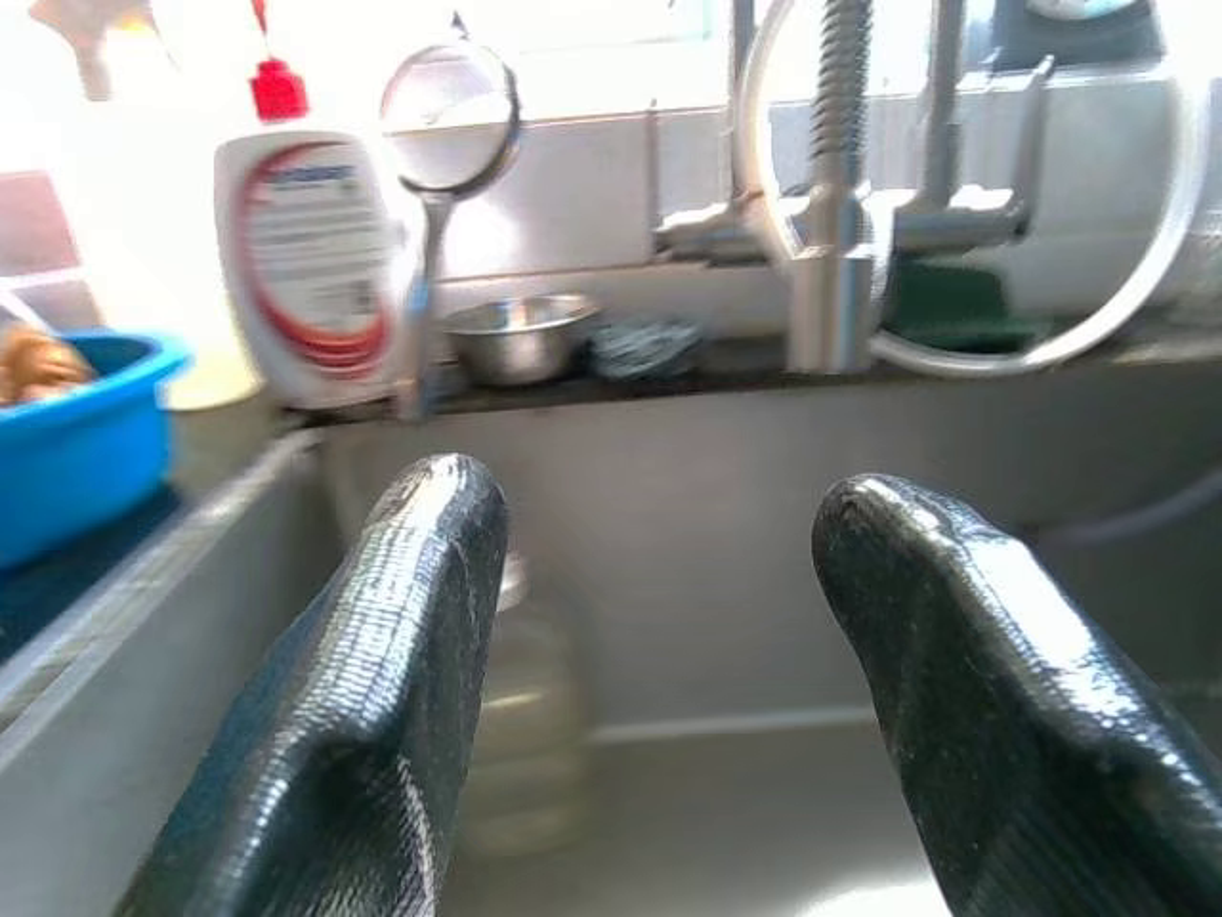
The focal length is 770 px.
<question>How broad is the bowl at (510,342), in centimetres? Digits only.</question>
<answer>7.1</answer>
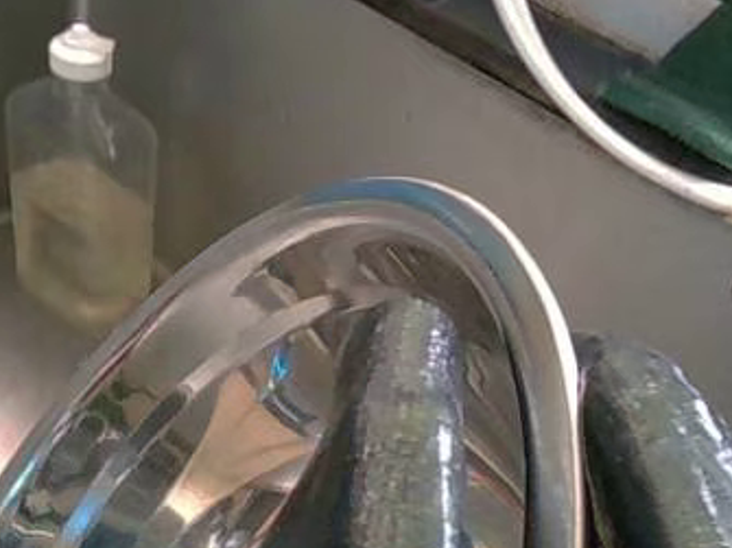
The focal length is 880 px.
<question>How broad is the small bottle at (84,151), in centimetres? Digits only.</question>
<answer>7.8</answer>
